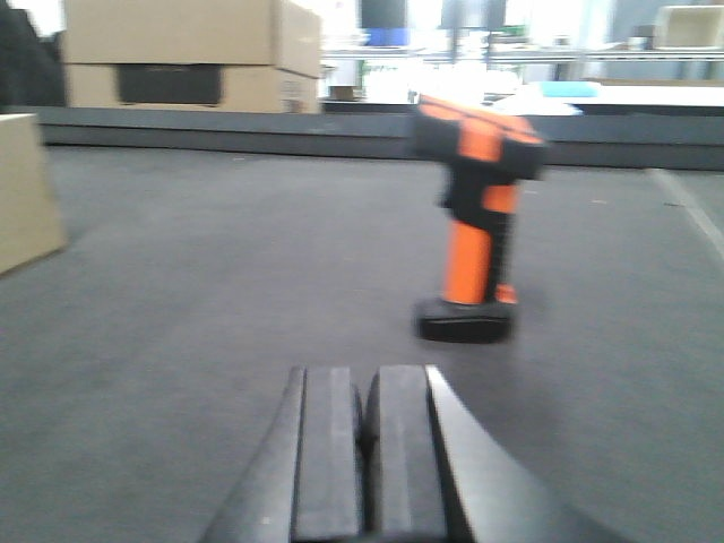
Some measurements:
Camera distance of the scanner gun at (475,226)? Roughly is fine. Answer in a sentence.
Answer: The scene depth at the scanner gun at (475,226) is 42 cm.
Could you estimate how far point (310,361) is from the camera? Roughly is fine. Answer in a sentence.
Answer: Measured from the camera, point (310,361) is 43 cm away.
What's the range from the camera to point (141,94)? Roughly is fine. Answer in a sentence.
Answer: The distance between the lens and point (141,94) is 118 cm.
